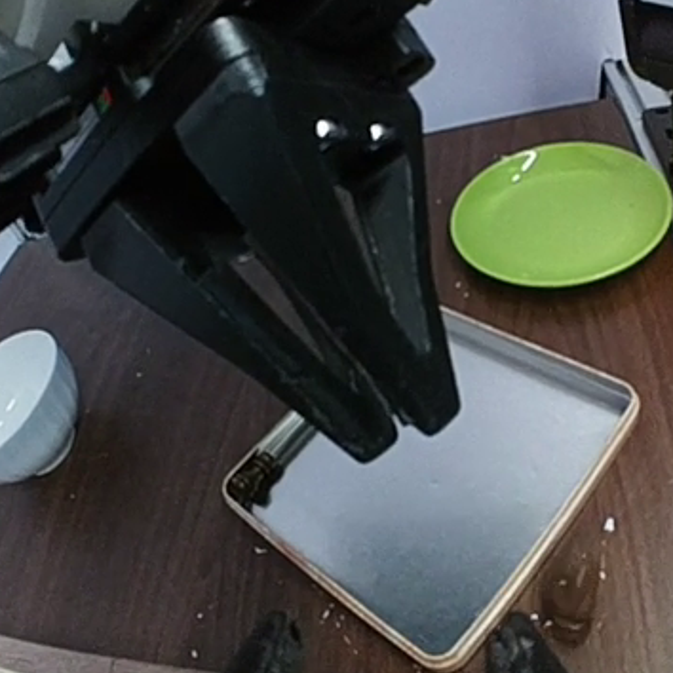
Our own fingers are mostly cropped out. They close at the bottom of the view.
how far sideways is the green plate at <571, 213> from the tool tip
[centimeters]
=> 12.0 right
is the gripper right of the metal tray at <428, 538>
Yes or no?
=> no
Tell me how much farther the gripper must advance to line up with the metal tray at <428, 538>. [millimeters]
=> 162
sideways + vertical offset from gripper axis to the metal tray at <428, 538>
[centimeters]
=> 1.7 right; 13.7 down
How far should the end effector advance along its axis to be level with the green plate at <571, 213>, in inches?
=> 13.8
